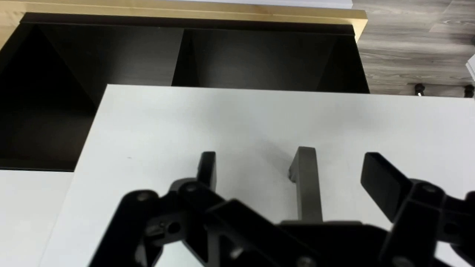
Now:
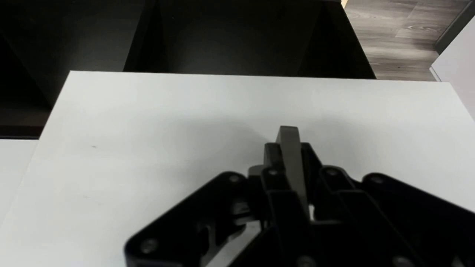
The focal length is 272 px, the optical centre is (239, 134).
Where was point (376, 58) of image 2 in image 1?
[407, 52]
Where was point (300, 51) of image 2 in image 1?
[316, 73]
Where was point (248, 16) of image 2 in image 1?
[268, 47]
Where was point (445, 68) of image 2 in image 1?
out of view
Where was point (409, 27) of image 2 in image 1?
[445, 22]
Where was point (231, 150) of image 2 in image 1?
hidden
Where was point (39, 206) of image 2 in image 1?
hidden
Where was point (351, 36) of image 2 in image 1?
[358, 74]
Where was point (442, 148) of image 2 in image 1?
hidden
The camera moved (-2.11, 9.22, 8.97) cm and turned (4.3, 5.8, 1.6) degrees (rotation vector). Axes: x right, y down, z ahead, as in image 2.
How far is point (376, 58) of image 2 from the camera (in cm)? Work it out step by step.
In image 1: (407, 52)
Lens distortion: small
With the camera's turn undone = (407, 52) rotated by (-4.3, -5.8, -1.6) degrees = (366, 74)
Parallax in y = 74 - 58 = 16 px
Pixels from centre = 74 - 134 = -60 px
Depth = (focal length * move down - pixels from centre * move ahead) / parallax = (272 * 9.22 - (-60) * 8.97) / 16 = (2507.84 - (-538.2)) / 16 = 3046.04 / 16 = 190.4 cm
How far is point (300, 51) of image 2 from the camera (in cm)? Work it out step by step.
In image 1: (316, 73)
Lens distortion: small
With the camera's turn undone = (316, 73) rotated by (-4.3, -5.8, -1.6) degrees = (285, 94)
Parallax in y = 94 - 51 = 43 px
Pixels from centre = 94 - 134 = -40 px
Depth = (focal length * move down - pixels from centre * move ahead) / parallax = (272 * 9.22 - (-40) * 8.97) / 43 = (2507.84 - (-358.8)) / 43 = 2866.64 / 43 = 66.7 cm
